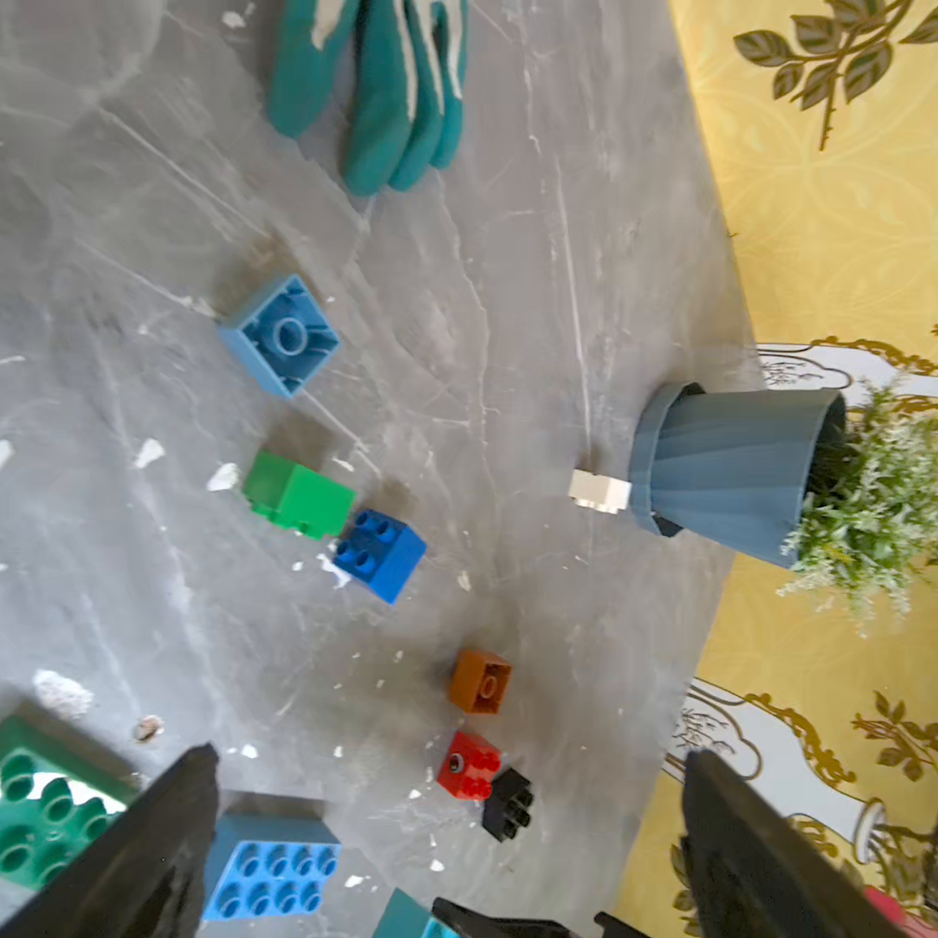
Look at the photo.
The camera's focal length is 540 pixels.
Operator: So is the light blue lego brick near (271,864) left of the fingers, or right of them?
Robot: left
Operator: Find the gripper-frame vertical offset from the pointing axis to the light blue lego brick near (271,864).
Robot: 0.168 m down
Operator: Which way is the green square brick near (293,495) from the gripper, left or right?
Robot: left
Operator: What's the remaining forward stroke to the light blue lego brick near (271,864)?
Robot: 0.081 m
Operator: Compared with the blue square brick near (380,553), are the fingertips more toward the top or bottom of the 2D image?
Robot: bottom
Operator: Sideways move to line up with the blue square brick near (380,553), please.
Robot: 0.027 m to the left
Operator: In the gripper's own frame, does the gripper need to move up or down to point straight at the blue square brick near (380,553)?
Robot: down
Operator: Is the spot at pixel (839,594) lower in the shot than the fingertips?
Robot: no
